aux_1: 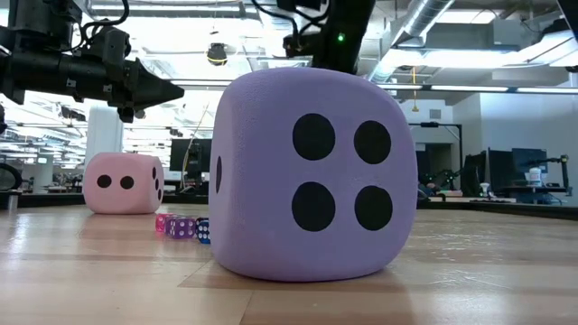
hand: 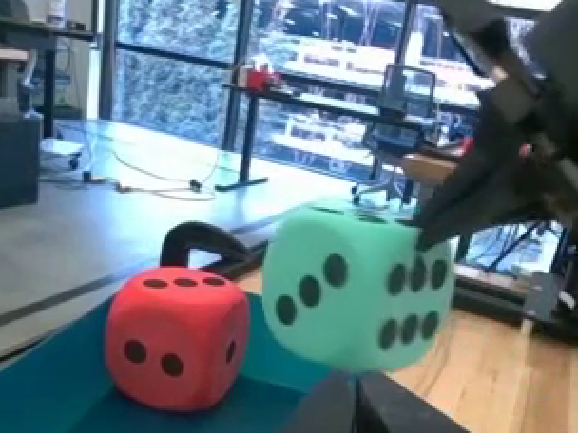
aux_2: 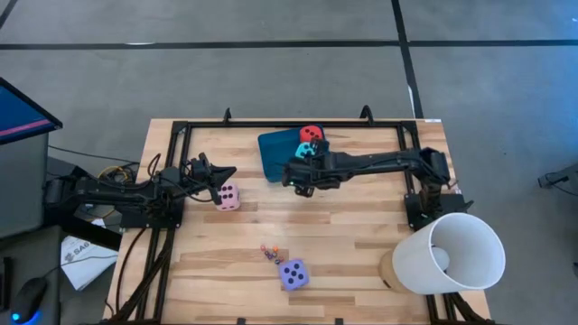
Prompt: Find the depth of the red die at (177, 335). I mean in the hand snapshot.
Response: 39.7 centimeters

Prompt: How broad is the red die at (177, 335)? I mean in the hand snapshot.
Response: 10.1 centimeters

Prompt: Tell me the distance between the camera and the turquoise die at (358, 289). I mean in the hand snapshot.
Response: 30.6 centimeters

